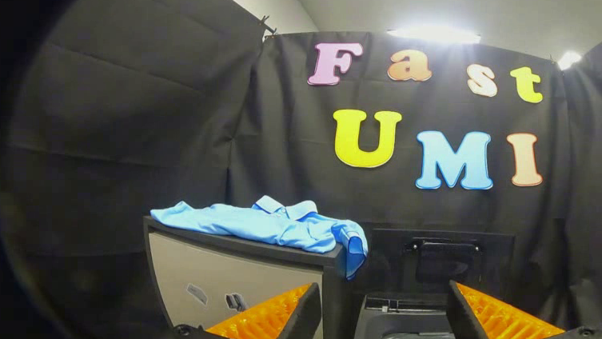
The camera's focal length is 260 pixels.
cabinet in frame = yes
